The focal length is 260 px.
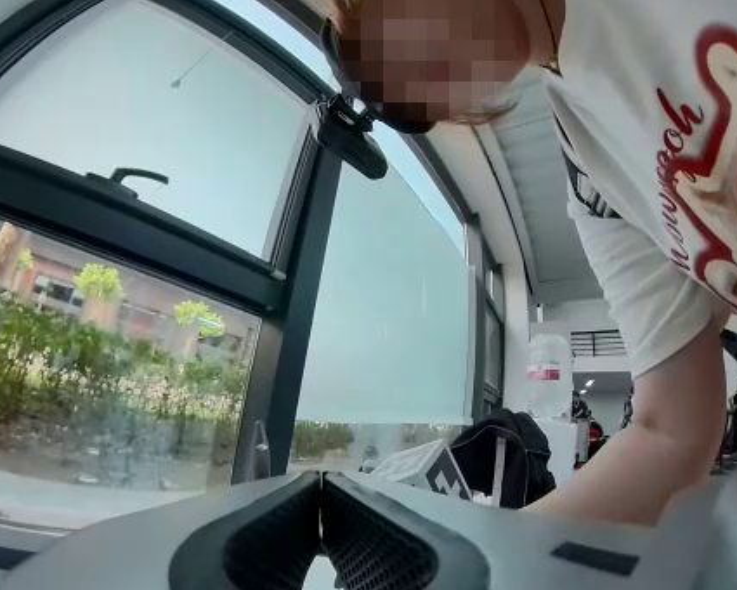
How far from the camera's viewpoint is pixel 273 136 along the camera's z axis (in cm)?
73.5

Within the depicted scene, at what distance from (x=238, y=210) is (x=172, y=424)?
533mm

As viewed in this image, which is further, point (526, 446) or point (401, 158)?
point (401, 158)

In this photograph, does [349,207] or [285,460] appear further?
[349,207]

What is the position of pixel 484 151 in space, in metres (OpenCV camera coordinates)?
(0.917, -1.118, 1.944)

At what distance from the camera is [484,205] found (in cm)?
231.5

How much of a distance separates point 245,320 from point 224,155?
17.23 inches

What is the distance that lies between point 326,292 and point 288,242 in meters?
0.23

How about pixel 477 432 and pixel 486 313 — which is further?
pixel 486 313

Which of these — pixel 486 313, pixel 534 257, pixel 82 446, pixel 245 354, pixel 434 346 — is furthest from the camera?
pixel 534 257

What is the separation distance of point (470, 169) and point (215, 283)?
6.930ft

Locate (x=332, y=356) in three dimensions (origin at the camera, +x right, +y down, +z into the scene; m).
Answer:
(-0.112, 0.192, 0.797)

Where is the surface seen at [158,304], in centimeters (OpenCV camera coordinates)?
(-44.3, 0.5, 45.0)

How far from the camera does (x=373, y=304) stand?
1014 millimetres

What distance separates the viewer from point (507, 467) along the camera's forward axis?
59.7 cm

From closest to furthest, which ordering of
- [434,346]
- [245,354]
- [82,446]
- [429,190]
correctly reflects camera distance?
[82,446]
[245,354]
[434,346]
[429,190]

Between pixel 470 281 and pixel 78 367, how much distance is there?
229.8 cm

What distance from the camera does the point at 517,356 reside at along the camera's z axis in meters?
2.51

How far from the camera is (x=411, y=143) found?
1.73m

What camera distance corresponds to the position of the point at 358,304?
0.94 meters

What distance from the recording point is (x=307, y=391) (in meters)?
0.70

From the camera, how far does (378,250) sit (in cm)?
109.9

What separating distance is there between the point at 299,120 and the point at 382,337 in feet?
2.81
